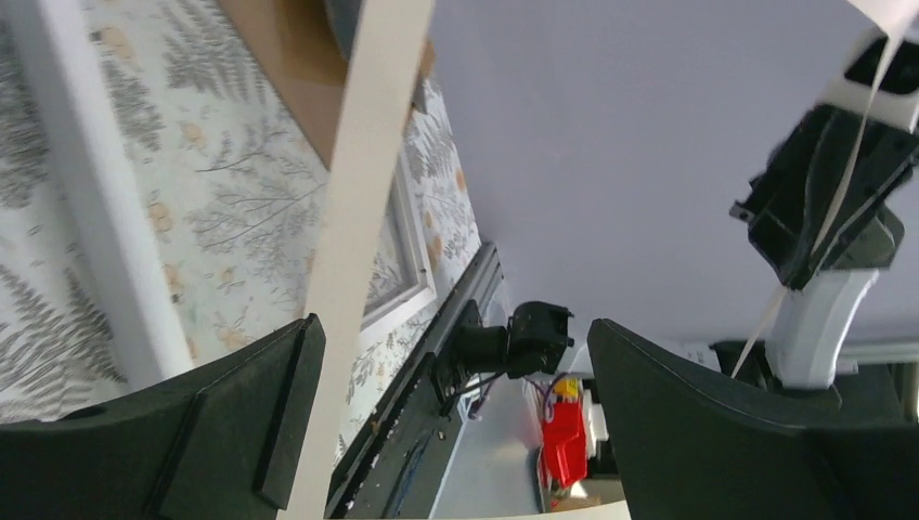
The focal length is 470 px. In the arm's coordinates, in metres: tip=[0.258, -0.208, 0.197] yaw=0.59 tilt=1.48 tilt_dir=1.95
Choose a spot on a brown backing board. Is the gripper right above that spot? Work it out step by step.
Brown backing board: at (292, 76)
Going straight down, the gripper lands at: (79, 373)
Offset right in the picture ≈ 0.072 m
Offset up in the picture ≈ 0.268 m
Picture right, in the arm's axes = (cos(yaw), sin(yaw)) = (cos(0.59), sin(0.59)) = (0.831, 0.556)
Picture up, in the arm's axes = (-sin(yaw), cos(yaw)) = (-0.556, 0.831)
Move = offset right × picture right + offset up × picture up = 0.072 × (0.831, 0.556) + 0.268 × (-0.556, 0.831) = (-0.089, 0.263) m
New position = tip + move = (0.258, -0.208) + (-0.089, 0.263) = (0.169, 0.055) m
Length of the move = √((-0.089)² + 0.263²) = 0.278 m
Lined up (within 0.02 m)? 0.278 ≥ 0.02, so no
